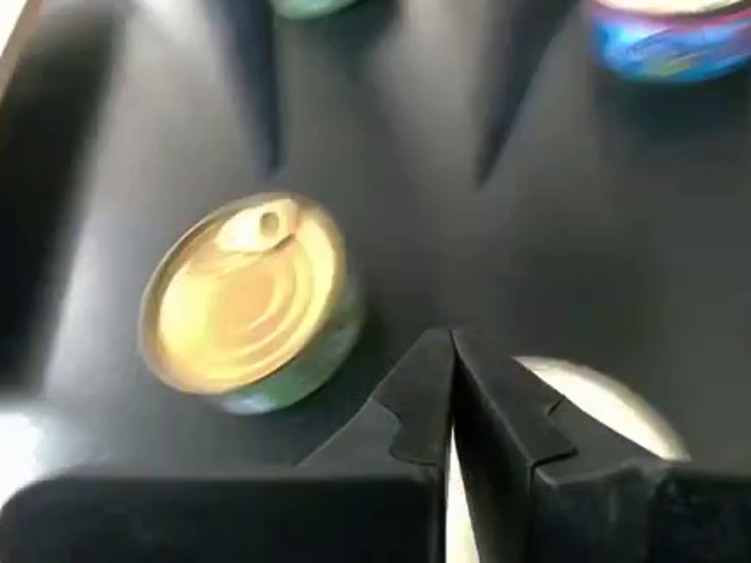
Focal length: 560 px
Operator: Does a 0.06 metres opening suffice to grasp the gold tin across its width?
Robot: no
